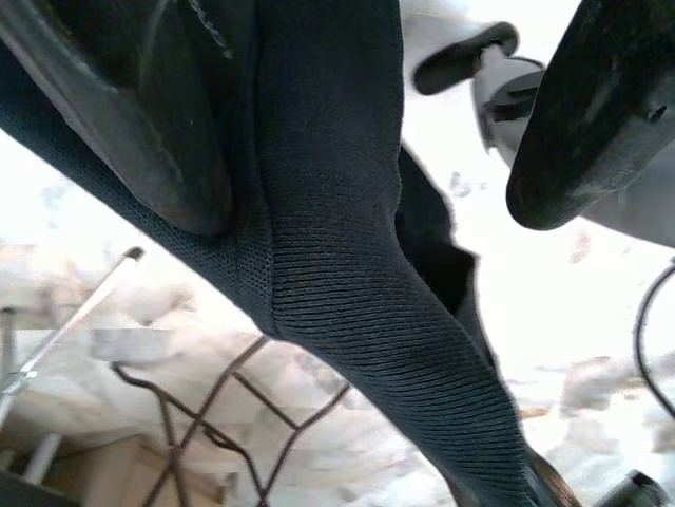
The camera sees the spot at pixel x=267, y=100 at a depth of 11 centimetres.
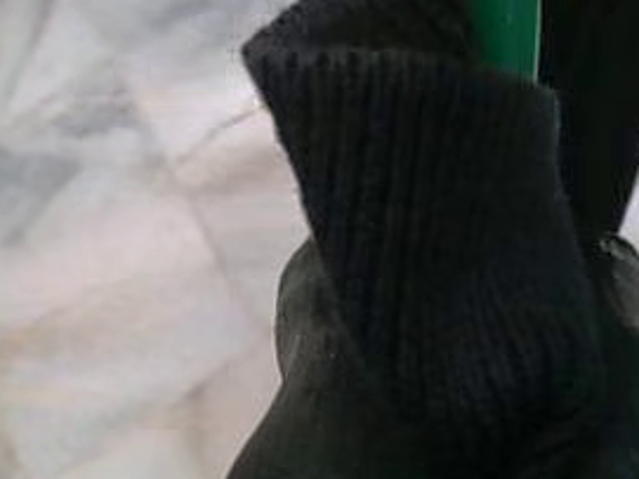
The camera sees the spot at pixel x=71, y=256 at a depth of 91 centimetres.
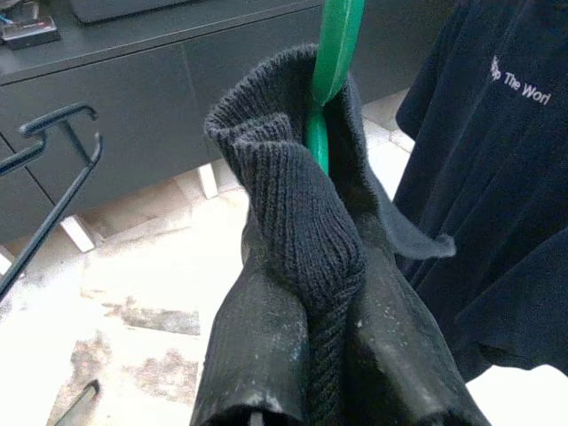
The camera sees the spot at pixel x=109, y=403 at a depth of 72 centimetres.
